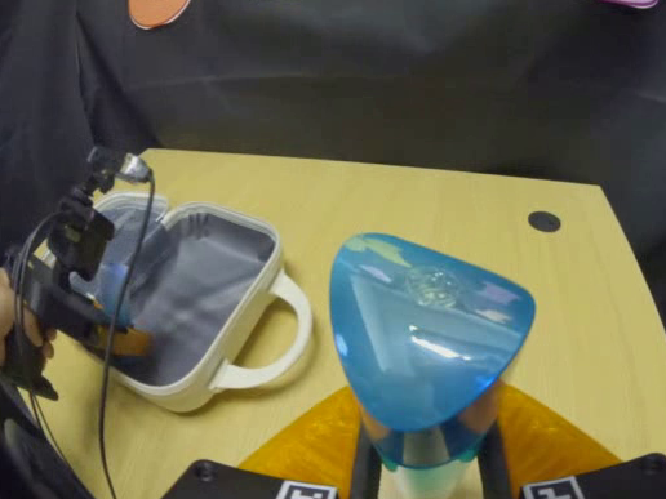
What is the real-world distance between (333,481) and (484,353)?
0.184ft

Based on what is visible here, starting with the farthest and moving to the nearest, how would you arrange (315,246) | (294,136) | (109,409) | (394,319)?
(294,136), (315,246), (109,409), (394,319)

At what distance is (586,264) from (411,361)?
0.586 meters

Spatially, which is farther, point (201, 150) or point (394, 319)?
point (201, 150)

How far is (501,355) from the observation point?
2.63 inches

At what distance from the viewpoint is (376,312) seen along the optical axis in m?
0.078

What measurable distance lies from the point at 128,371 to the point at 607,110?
2.832 ft

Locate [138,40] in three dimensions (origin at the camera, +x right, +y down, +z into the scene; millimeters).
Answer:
(-481, -526, 798)

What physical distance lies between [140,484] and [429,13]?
0.831 m

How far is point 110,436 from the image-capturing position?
38.9cm

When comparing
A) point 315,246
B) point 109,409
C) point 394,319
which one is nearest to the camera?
point 394,319

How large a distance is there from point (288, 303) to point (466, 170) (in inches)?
18.23

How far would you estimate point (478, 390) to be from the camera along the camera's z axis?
0.065m

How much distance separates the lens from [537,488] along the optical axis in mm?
71

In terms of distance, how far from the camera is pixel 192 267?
0.575 metres

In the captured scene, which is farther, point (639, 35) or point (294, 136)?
point (294, 136)

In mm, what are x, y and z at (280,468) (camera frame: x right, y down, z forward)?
(-16, 63, 95)

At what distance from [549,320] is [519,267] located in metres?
0.110

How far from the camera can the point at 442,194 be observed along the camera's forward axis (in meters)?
0.715

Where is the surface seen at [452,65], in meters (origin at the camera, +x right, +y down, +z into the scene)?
(0.189, -0.352, 0.627)

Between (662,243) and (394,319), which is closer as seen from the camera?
(394,319)

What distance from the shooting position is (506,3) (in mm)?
523

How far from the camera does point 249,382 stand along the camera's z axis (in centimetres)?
39.8
